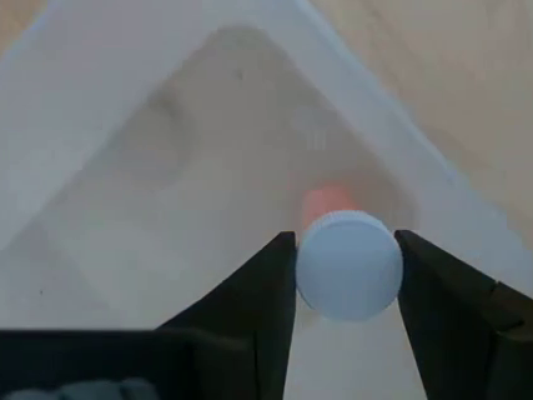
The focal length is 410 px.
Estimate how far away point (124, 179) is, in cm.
15.8
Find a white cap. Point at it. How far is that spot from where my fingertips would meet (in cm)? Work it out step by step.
Where the fingertips would meet: at (343, 247), depth ≈ 10.9 cm
White cap: at (350, 255), depth ≈ 9.8 cm
Forward = object depth - fingertip depth = 9.8 - 10.9 = -1.1 cm
Right of the fingertips ≈ 0.1 cm
Down from the fingertips ≈ 0.0 cm
Total distance = √(forward² + right² + down²) = √((-1.1)² + 0.1² + 0.0²) = 1.1 cm
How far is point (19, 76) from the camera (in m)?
0.152
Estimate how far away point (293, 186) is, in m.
0.157
